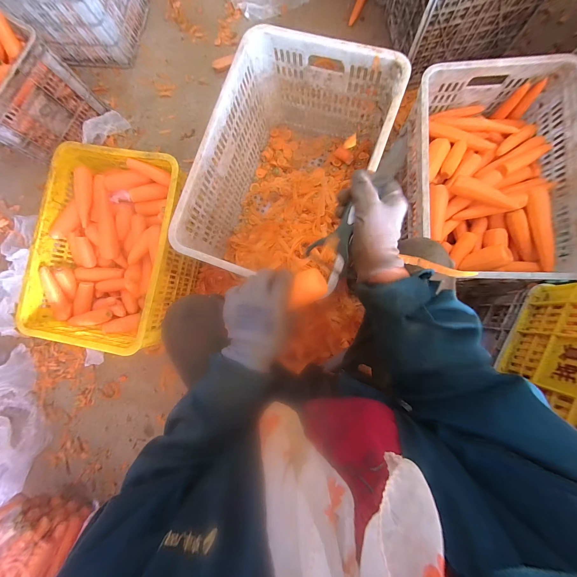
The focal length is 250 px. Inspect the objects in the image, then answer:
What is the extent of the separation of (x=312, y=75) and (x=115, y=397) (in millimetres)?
1299

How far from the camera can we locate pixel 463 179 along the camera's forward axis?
2.082 ft

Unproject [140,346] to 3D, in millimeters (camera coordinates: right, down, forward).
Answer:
(-379, 148, 631)

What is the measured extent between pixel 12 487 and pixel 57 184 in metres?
1.134

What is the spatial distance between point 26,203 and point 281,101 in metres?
1.223

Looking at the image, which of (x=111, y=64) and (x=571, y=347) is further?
(x=111, y=64)

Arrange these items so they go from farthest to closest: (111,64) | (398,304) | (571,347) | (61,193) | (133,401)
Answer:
1. (111,64)
2. (133,401)
3. (61,193)
4. (571,347)
5. (398,304)

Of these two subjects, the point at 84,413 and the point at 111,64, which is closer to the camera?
the point at 84,413

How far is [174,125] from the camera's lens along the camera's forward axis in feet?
3.372

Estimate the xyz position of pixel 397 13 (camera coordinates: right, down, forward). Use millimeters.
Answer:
(395, -995, 889)

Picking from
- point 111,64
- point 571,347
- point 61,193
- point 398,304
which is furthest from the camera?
point 111,64

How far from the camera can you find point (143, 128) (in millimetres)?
1043

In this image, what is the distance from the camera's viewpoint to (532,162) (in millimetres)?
668

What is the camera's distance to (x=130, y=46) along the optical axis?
1086 millimetres

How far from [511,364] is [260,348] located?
0.570 metres

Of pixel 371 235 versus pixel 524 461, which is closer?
pixel 524 461

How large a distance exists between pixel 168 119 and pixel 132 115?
18.0 centimetres

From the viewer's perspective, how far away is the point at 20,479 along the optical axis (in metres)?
0.942

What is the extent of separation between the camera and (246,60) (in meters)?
0.667

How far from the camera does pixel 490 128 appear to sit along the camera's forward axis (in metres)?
0.706

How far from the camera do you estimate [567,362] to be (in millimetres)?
422

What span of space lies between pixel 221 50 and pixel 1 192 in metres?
1.171

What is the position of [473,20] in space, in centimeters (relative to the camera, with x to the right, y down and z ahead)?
(57.2, -83.0, 76.1)
